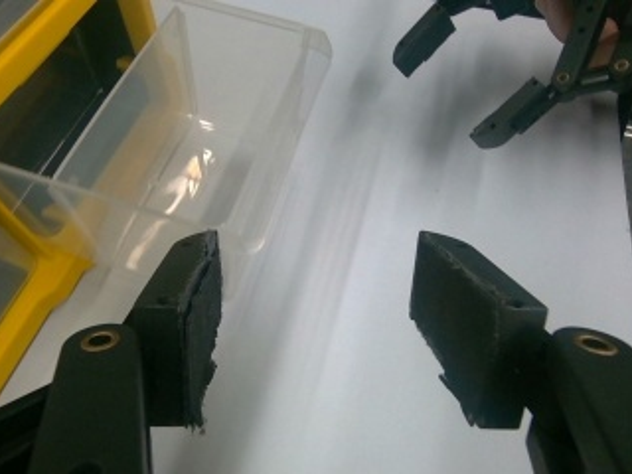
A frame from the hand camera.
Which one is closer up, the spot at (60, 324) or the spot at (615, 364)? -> spot at (615, 364)
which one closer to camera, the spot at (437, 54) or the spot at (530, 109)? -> spot at (530, 109)
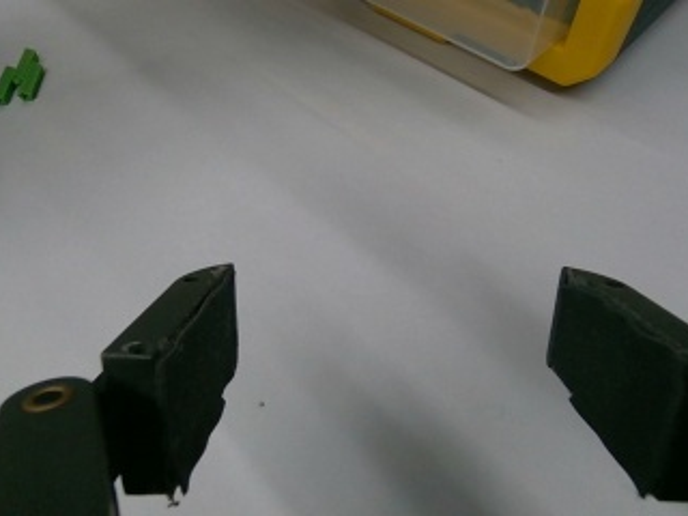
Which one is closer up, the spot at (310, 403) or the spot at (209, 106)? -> spot at (310, 403)
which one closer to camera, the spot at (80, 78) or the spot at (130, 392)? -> spot at (130, 392)
